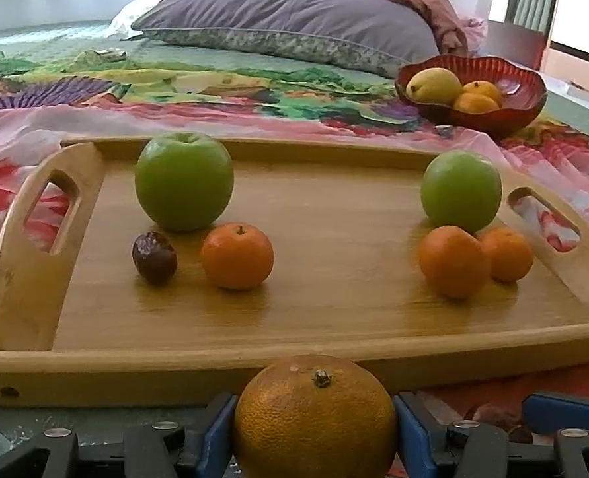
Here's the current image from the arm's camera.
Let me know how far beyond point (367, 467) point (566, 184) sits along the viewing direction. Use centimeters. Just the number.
34.1
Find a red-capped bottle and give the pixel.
no red-capped bottle in view
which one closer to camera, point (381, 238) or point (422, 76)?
point (381, 238)
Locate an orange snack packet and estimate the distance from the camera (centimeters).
no orange snack packet in view
